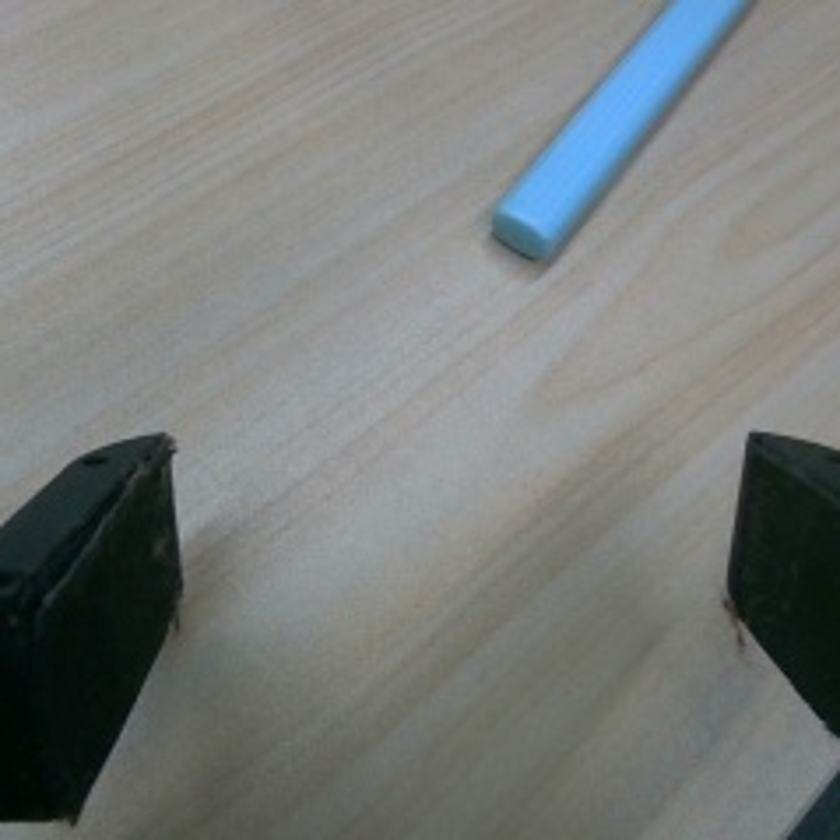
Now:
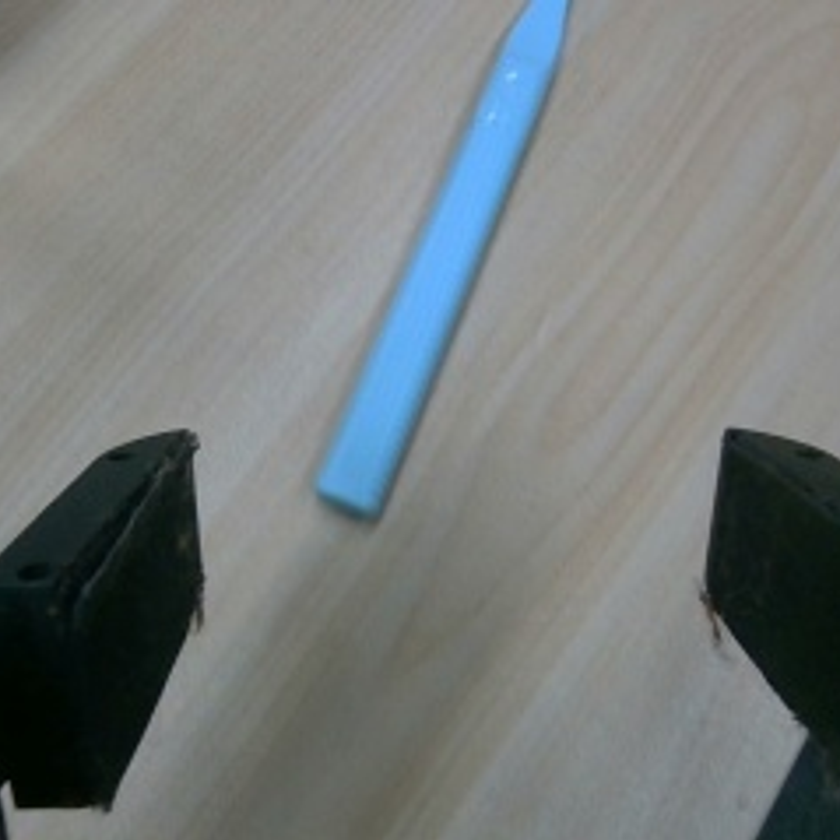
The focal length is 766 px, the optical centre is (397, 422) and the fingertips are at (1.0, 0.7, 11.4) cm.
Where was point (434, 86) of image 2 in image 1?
out of view
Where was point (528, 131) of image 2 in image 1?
[746, 3]
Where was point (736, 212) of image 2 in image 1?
out of view
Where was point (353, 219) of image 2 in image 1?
[567, 31]
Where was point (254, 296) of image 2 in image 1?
[462, 65]
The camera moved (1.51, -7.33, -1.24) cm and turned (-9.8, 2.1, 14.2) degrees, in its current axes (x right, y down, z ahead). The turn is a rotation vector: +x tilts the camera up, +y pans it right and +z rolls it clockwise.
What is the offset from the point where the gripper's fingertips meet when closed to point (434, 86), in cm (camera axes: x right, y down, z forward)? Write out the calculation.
In image 1: out of view, so can't triangulate
Estimated depth ~ 16.7 cm
Right of the camera = (x - centre x) * depth / focal length = (434 - 397) * 16.7 / 766 = 0.8 cm
Down from the camera = (y - centre y) * depth / focal length = (86 - 422) * 16.7 / 766 = -7.3 cm
Offset = (right, down, depth) - fingertips = (0.8, -7.3, 16.7) - (1.0, 0.7, 11.4) = (-0.2, -8.0, 5.3) cm
Would the fingertips close on that exact spot? no
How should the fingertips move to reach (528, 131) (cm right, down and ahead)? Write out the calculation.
In image 1: (746, 3)
Lens distortion: small
With the camera's turn undone = (746, 3) rotated by (9.8, -2.1, -14.2) degrees = (613, -260)
Shift in y = -260 - 131 = -391 px
Pixels from centre = -260 - 422 = -682 px
Depth = (focal length * move down - pixels from centre * move ahead) / shift = (766 * (-7.33) - (-682) * (-1.24)) / (-391) = (-5614.78 - 845.68) / (-391) = -6460.46 / (-391) = 16.5 cm
Right of the camera = (x - centre x) * depth / focal length = (528 - 397) * 16.5 / 766 = 2.8 cm
Down from the camera = (y - centre y) * depth / focal length = (131 - 422) * 16.5 / 766 = -6.3 cm
Offset = (right, down, depth) - fingertips = (2.8, -6.3, 16.5) - (1.0, 0.7, 11.4) = (1.8, -7.0, 5.1) cm
Would the fingertips close on that exact spot? no
